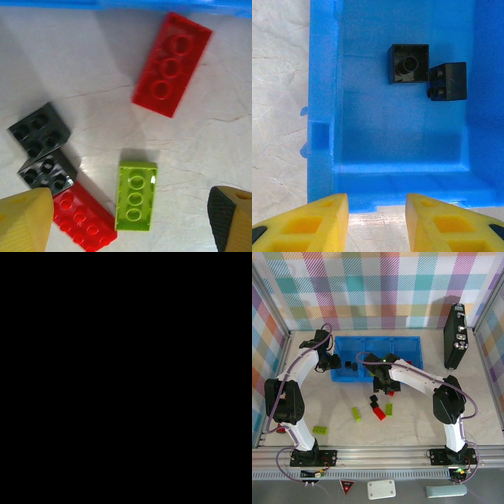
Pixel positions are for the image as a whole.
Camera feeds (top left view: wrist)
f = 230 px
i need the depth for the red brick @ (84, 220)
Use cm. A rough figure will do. 19 centimeters
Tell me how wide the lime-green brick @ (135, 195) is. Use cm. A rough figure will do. 3 centimeters
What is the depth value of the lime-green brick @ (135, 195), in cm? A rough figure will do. 19 centimeters
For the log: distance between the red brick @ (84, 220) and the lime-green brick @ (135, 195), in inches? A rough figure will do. 2 inches
